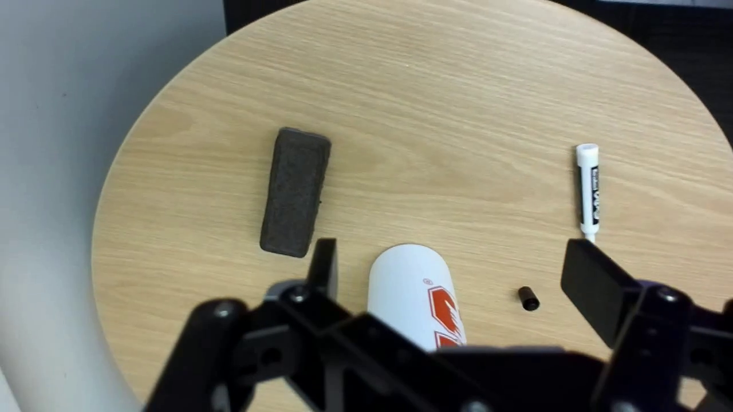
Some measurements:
Q1. Judging by depth only, is the spot at (121,326) nearer to the viewer than the duster @ (295,191)?
A1. no

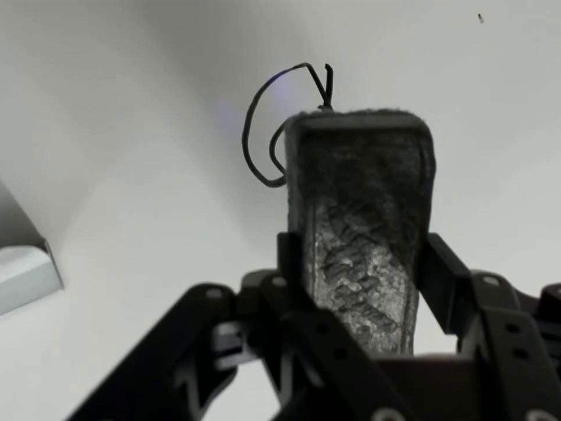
Q2. Judging by depth only, is the spot at (311,206) nearer to the viewer than the spot at (357,54)?
A2. yes

